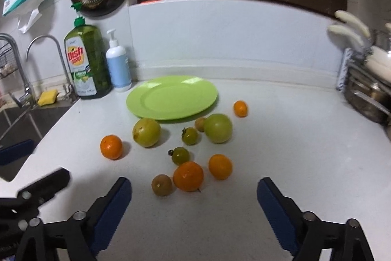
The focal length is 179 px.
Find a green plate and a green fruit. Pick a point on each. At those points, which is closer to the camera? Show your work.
Green plate: pixel (171, 96), depth ≈ 43.9 cm
Green fruit: pixel (217, 128), depth ≈ 28.2 cm
Comparison: 28.2 < 43.9
Closer to the camera: green fruit
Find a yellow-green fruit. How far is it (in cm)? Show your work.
Location: (146, 132)
Edge pixels: (132, 131), (161, 134)
Span in pixels = √((161 - 132)² + (134 - 131)²) = 29 px
Real span ≈ 4.8 cm
Depth = focal length · real span / span in pixels = 179 · 4.8 / 29 = 29.6 cm
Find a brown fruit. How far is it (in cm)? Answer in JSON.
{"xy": [161, 185], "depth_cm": 21.9}
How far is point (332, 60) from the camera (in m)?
0.452
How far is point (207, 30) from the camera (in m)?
0.454
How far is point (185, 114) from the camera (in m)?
0.350
